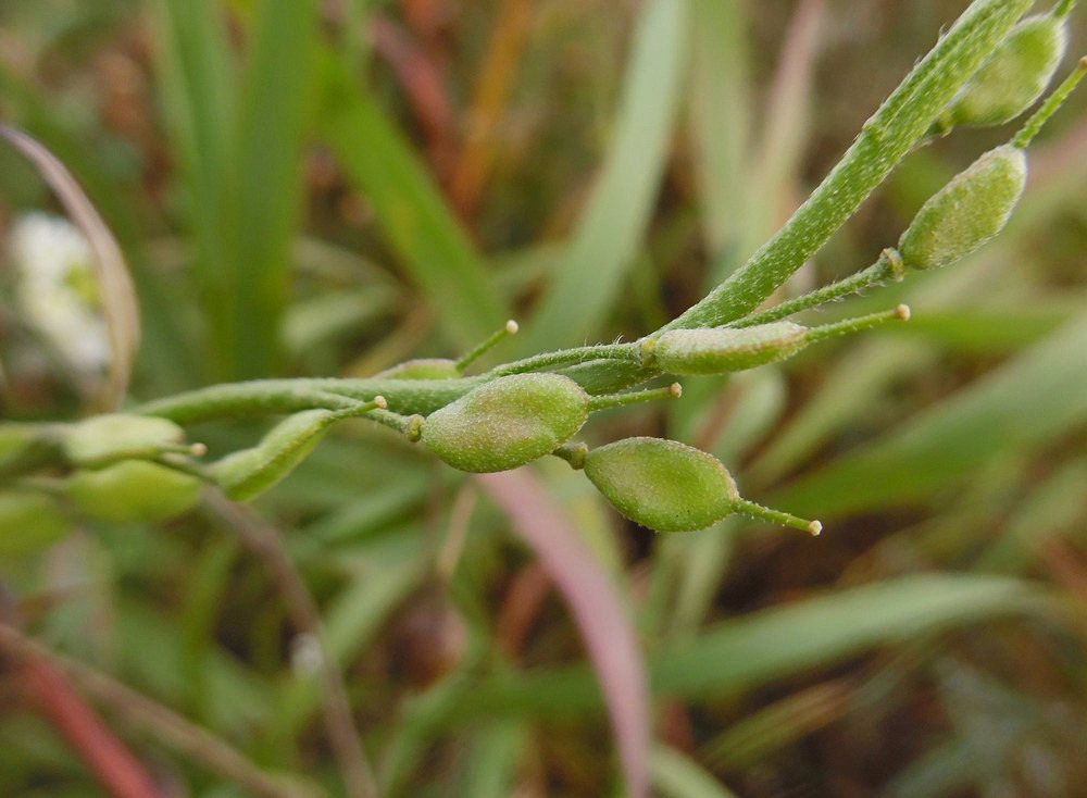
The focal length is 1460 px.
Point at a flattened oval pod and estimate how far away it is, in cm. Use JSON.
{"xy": [507, 422], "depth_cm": 5.7}
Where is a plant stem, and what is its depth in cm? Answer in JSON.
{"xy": [833, 289], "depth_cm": 5.6}
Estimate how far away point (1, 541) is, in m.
0.08
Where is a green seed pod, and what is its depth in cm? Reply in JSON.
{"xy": [724, 348], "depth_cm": 5.3}
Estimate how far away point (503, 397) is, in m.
0.06
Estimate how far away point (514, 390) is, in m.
0.06
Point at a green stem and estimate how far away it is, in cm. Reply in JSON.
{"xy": [305, 397], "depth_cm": 6.4}
